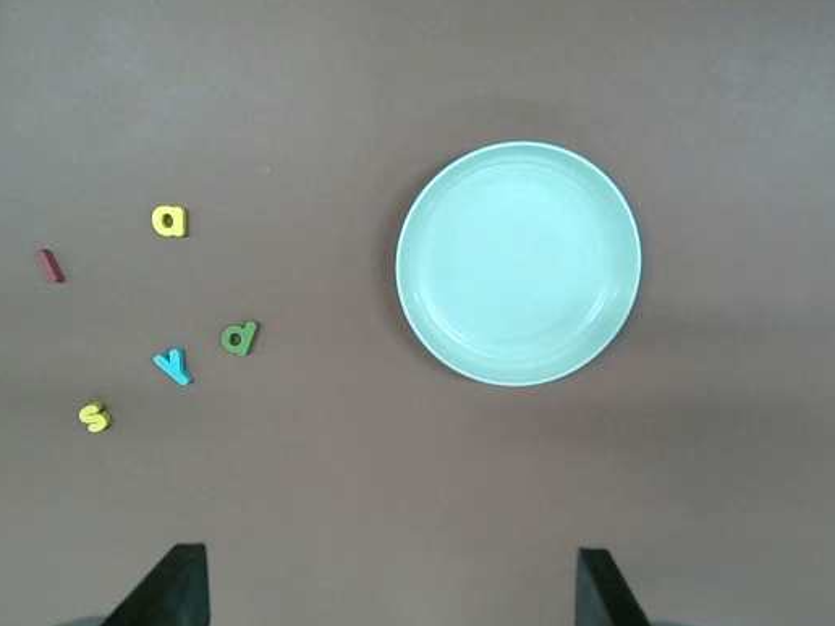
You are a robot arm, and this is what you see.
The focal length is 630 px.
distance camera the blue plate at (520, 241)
around 521 mm

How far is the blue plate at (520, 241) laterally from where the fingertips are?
right: 82 mm

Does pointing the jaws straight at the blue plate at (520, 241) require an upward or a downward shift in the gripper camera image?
up

